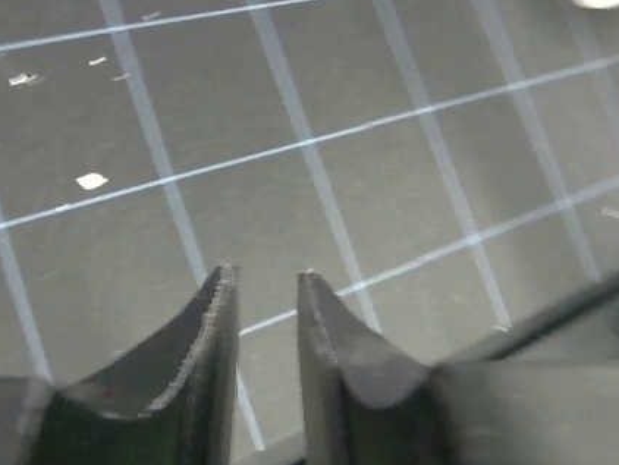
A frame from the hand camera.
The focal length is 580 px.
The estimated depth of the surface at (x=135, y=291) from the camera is 34.8 centimeters.
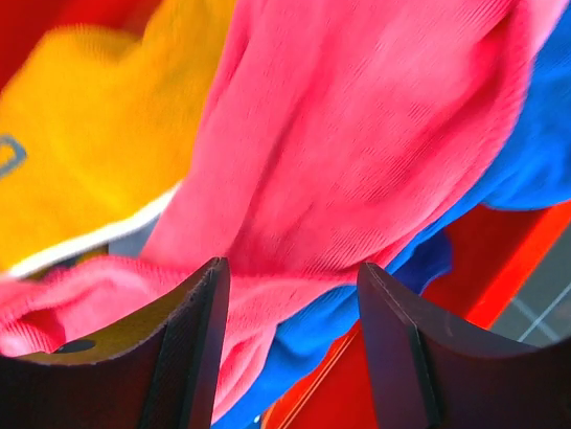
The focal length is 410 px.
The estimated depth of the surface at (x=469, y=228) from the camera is 20.9 centimeters.
